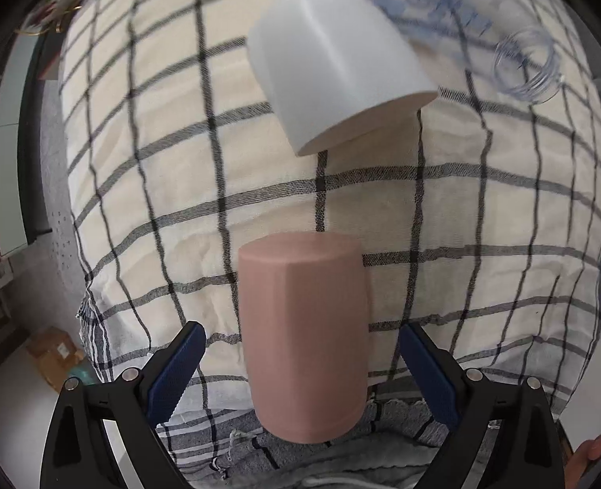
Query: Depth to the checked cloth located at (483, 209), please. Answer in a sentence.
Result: The depth is 4.9 inches.
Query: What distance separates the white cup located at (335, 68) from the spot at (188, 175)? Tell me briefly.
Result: Straight line: 4.4 inches.
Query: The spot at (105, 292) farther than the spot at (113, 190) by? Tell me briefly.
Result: 1.4 inches, approximately.
